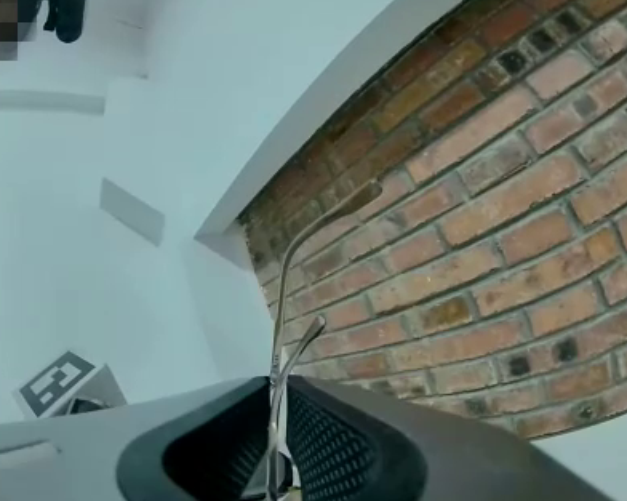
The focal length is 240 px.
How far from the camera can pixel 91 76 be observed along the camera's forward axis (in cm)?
66.0

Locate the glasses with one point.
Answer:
[282,287]

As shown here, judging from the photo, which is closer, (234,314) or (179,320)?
(179,320)

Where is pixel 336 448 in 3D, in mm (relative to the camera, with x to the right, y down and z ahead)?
(10, 68, 69)

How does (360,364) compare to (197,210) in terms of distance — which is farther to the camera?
(197,210)

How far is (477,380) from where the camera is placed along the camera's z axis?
13.20 inches

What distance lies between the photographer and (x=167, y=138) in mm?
649

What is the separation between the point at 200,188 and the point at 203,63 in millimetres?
336

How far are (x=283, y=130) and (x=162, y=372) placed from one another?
1.954ft

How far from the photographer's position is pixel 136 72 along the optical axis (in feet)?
2.549

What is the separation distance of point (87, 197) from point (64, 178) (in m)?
0.116

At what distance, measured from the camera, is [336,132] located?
48.4 centimetres

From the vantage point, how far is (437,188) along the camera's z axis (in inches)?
14.79

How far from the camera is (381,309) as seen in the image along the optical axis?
1.469 feet

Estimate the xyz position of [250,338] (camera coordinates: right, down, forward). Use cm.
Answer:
(-16.8, 23.8, 61.1)

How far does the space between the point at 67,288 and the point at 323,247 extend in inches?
25.50

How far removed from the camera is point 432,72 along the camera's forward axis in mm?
353

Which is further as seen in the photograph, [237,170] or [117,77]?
[117,77]
